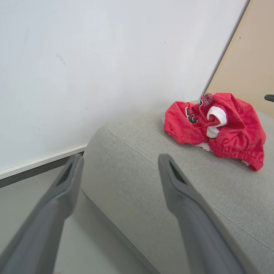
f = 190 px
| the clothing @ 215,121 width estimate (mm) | 143 |
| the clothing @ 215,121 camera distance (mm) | 429 |
